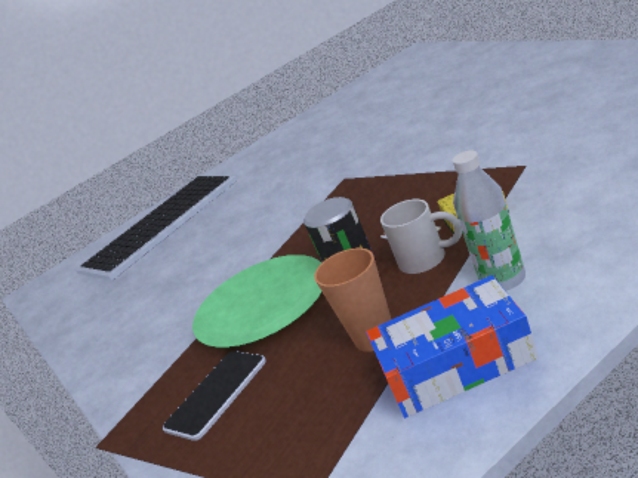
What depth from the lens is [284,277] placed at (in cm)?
114.0

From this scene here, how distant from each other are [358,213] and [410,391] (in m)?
0.513

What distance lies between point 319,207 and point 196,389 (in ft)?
0.999

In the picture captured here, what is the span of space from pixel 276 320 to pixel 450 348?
34.9 centimetres

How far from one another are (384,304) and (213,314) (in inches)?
13.09

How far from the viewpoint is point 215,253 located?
132.6cm

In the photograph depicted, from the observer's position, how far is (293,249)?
121.9 centimetres

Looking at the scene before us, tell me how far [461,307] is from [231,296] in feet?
1.477

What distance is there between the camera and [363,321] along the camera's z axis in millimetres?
877

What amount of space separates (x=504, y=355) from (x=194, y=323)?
20.04 inches

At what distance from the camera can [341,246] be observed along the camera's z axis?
1.021 m

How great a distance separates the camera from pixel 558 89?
1362mm

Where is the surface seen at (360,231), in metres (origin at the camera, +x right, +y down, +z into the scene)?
(0.059, -0.010, 1.036)

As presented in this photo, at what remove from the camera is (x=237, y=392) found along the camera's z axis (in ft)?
3.056

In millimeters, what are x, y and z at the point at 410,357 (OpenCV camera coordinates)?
(97, 125, 767)

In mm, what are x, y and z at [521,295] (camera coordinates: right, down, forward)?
(249, 69, 888)

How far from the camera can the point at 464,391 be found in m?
0.781

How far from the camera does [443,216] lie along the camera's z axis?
98.5 centimetres
